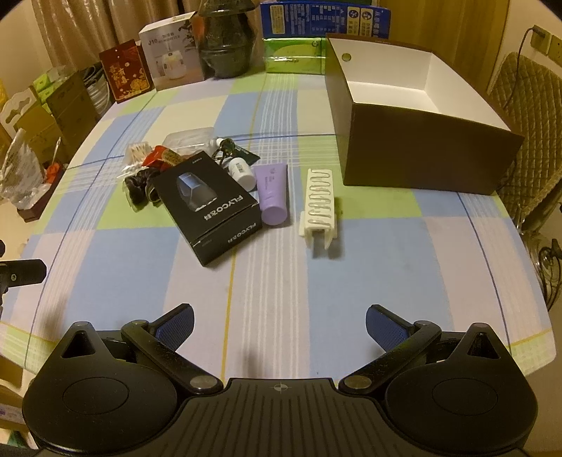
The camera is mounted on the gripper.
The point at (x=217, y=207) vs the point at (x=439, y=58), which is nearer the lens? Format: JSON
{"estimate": "point at (x=217, y=207)"}

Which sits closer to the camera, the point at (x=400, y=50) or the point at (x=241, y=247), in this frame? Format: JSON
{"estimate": "point at (x=241, y=247)"}

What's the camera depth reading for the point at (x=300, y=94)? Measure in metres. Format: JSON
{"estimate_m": 0.464}

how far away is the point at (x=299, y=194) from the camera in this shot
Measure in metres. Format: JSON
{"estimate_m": 0.317}

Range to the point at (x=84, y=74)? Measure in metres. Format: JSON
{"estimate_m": 0.945}

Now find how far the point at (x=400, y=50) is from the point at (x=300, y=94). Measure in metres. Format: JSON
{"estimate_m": 0.248}

